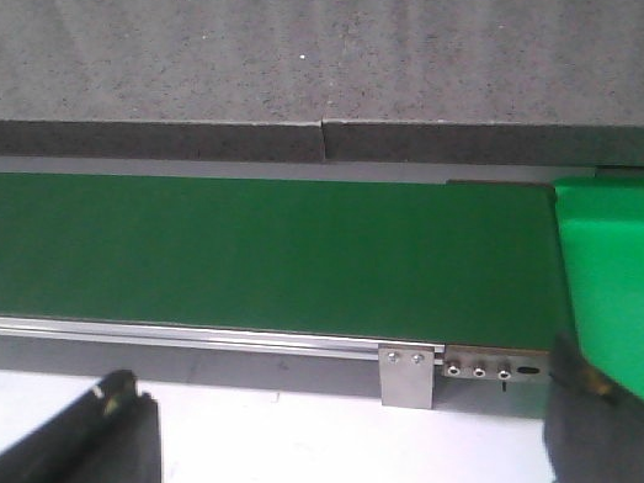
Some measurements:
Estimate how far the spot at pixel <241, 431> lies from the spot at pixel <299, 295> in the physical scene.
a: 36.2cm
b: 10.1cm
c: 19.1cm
b: 10.1cm
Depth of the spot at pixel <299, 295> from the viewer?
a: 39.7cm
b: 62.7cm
a: 39.7cm
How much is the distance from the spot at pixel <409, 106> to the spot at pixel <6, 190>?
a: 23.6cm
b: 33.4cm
b: 33.4cm
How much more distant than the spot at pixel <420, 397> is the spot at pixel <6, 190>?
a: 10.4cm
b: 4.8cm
a: 10.4cm
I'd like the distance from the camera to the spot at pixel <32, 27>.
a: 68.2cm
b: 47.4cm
a: 68.2cm
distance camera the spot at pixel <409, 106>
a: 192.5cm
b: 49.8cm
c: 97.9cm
b: 49.8cm
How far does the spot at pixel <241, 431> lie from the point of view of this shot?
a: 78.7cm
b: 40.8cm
b: 40.8cm
